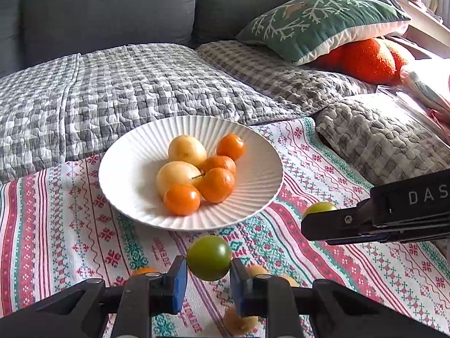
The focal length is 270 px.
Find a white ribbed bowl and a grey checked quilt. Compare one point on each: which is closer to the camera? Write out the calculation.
White ribbed bowl: at (128, 184), depth ≈ 29.5 cm
Grey checked quilt: at (69, 96), depth ≈ 39.5 cm
Comparison: 29.5 < 39.5
Answer: white ribbed bowl
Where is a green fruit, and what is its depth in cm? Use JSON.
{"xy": [209, 258], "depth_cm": 14.2}
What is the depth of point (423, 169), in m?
0.29
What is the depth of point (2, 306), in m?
0.20
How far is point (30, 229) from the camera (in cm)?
26.9
